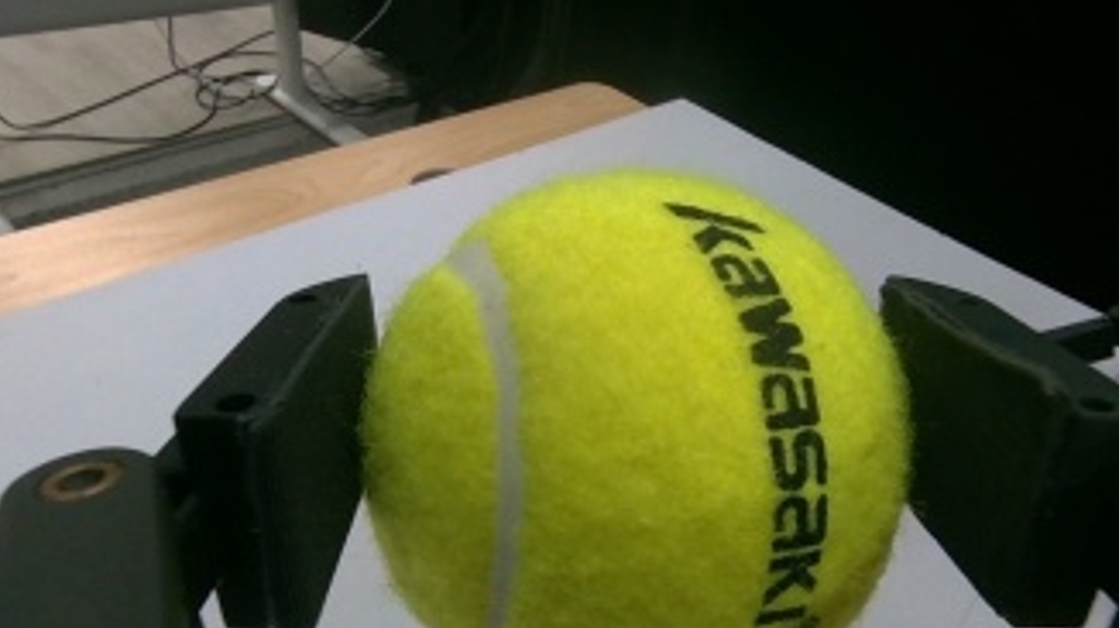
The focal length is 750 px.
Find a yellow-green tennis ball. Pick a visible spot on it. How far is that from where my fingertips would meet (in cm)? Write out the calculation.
Where the fingertips would meet: at (609, 359), depth ≈ 10.8 cm
Yellow-green tennis ball: at (640, 434), depth ≈ 7.6 cm
Ahead = object depth - fingertip depth = 7.6 - 10.8 = -3.2 cm
Right of the fingertips ≈ 0.2 cm
Down from the fingertips ≈ 0.9 cm
Total distance = √(ahead² + right² + down²) = √((-3.2)² + 0.2² + 0.9²) = 3.3 cm
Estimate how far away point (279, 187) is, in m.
0.502
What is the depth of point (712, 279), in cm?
8.0
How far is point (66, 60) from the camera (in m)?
2.047
